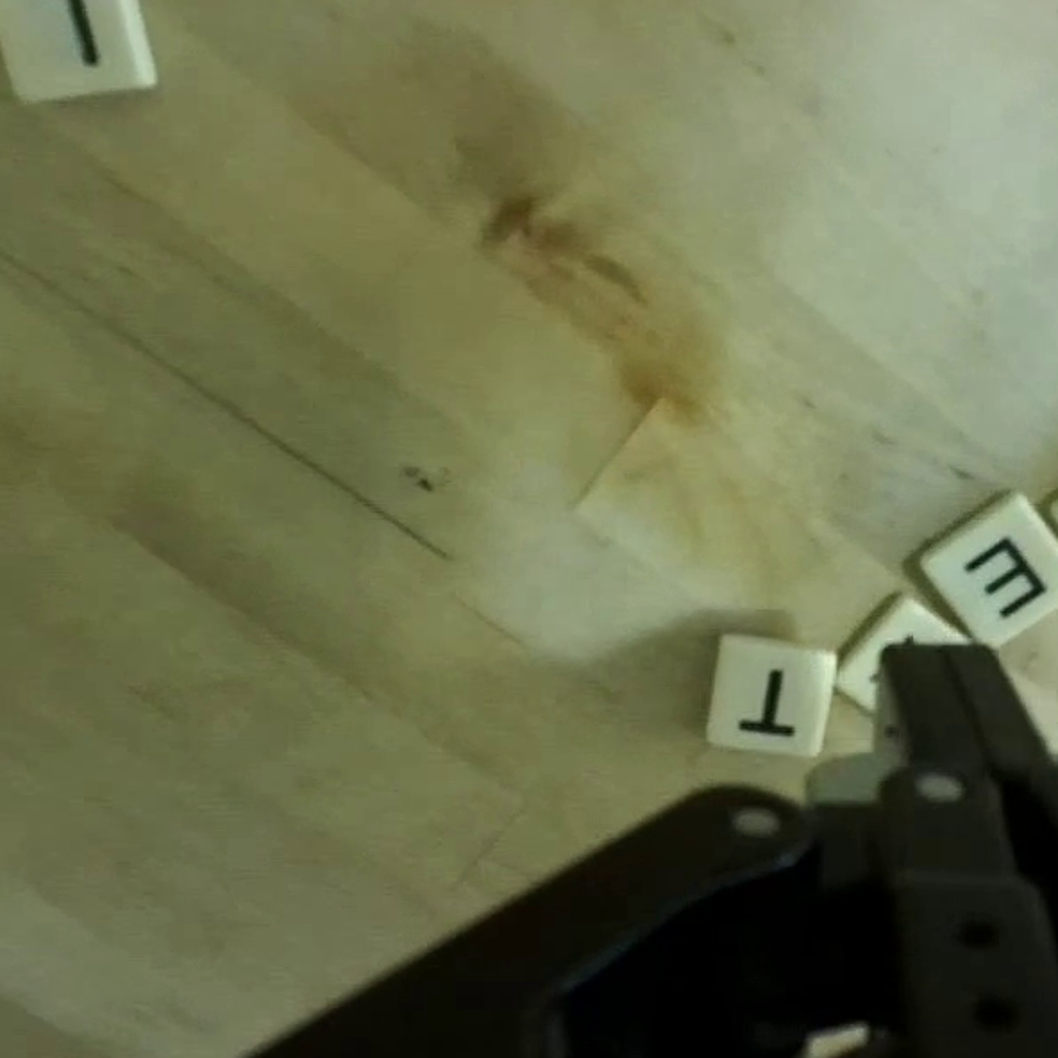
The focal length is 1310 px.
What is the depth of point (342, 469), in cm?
20.0
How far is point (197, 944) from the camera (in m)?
0.23
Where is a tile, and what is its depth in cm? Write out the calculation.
Location: (998, 565)
Endpoints: (951, 608), (1054, 534)
Apparent size = √((1054 - 951)² + (608 - 534)²) = 127 px
Real size ≈ 1.9 cm
Depth = focal length · real size / apparent size = 1310 · 1.9 / 127 = 19.6 cm
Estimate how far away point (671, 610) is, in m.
0.21
